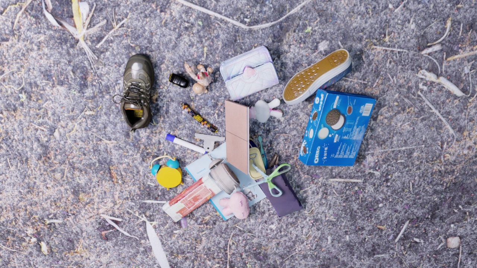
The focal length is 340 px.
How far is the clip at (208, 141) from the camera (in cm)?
112.5
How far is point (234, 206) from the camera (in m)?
1.167
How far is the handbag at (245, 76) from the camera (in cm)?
104.2
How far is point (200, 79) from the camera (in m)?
1.014
